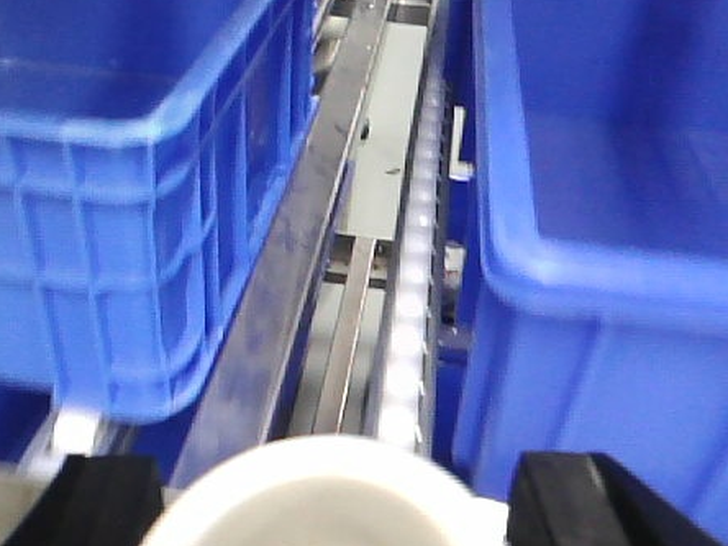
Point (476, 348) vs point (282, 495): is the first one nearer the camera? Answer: no
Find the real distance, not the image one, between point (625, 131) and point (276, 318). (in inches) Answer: 16.4 inches
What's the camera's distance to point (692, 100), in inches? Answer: 29.1 inches
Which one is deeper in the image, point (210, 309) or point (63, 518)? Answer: point (210, 309)
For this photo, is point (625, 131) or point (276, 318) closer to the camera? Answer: point (276, 318)
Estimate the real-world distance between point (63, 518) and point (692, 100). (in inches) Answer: 29.2 inches
